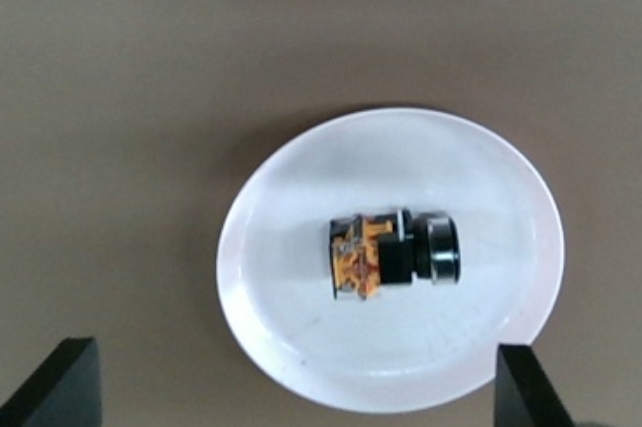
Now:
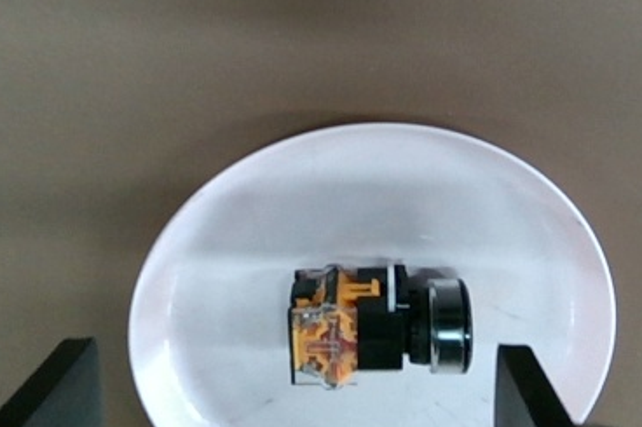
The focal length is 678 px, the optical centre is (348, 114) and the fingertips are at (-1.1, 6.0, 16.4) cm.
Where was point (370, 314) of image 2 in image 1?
[387, 244]
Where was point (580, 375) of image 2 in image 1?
[542, 282]
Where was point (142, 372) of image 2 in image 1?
[226, 301]
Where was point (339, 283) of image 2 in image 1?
[363, 225]
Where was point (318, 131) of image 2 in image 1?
[341, 118]
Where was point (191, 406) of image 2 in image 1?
[261, 326]
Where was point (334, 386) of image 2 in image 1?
[364, 298]
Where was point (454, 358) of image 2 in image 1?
[448, 272]
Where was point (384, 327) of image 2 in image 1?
[397, 252]
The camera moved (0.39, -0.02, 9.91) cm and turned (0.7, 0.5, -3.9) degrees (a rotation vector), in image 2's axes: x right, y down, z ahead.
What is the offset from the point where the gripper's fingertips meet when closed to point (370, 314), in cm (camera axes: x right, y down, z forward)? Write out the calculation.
Match in image 1: (387, 244)
Lens distortion: small
With the camera's turn undone = (387, 244) rotated by (-0.7, -0.5, 3.9) degrees = (372, 255)
Parallax in y = 255 - 314 = -59 px
Pixels from centre = 255 - 114 = 141 px
Depth = (focal length * move down - pixels from centre * move ahead) / parallax = (678 * (-0.02) - 141 * 9.91) / (-59) = (-13.56 - 1397.31) / (-59) = -1410.87 / (-59) = 23.9 cm
Right of the camera = (x - centre x) * depth / focal length = (370 - 348) * 23.9 / 678 = 0.8 cm
Down from the camera = (y - centre y) * depth / focal length = (314 - 114) * 23.9 / 678 = 7.1 cm
Offset = (right, down, depth) - fingertips = (0.8, 7.1, 23.9) - (-1.1, 6.0, 16.4) = (1.9, 1.1, 7.5) cm
If I closed now, would that point be between the fingertips? no
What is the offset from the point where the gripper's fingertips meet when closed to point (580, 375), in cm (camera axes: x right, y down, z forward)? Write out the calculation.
Match in image 1: (542, 282)
Lens distortion: small
With the camera's turn undone = (542, 282) rotated by (-0.7, -0.5, 3.9) degrees = (524, 303)
Parallax in y = 303 - 375 = -72 px
Pixels from centre = 303 - 114 = 189 px
Depth = (focal length * move down - pixels from centre * move ahead) / parallax = (678 * (-0.02) - 189 * 9.91) / (-72) = (-13.56 - 1872.99) / (-72) = -1886.55 / (-72) = 26.2 cm
Right of the camera: about 9.0 cm
Down from the camera: about 10.2 cm
Offset = (right, down, depth) - fingertips = (9.0, 10.2, 26.2) - (-1.1, 6.0, 16.4) = (10.1, 4.2, 9.8) cm
If I closed now, would that point be between the fingertips? no
